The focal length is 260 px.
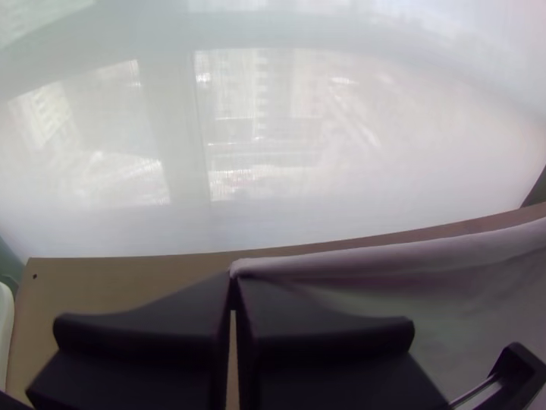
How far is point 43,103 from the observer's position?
30.1 cm

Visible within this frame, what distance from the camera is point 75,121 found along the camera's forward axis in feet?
1.121

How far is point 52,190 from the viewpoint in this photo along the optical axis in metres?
0.413

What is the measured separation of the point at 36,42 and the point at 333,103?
0.521 metres

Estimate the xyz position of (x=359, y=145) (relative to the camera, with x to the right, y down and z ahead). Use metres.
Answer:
(0.169, -0.114, 0.479)

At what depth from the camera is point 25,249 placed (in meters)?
0.506

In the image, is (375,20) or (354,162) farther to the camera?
(354,162)

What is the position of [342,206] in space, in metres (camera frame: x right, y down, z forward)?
(0.161, 0.004, 0.591)

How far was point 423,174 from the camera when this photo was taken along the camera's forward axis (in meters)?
0.555

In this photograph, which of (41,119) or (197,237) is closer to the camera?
(41,119)

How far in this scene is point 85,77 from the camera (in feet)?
0.988

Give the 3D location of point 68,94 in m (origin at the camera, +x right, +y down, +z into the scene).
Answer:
(-0.331, -0.191, 0.309)

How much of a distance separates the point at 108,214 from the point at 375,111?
0.581 meters

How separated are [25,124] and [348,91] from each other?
0.599 m

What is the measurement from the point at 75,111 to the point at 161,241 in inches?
14.10

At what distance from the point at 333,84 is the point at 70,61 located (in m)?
0.431

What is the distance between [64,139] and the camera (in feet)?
1.163

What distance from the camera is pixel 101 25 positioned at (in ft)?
0.837

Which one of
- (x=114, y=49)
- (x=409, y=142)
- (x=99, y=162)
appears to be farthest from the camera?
(x=409, y=142)

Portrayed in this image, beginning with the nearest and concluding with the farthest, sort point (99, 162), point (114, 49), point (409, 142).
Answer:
point (114, 49)
point (99, 162)
point (409, 142)

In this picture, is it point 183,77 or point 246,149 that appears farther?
point 246,149

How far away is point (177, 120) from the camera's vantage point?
0.388 meters
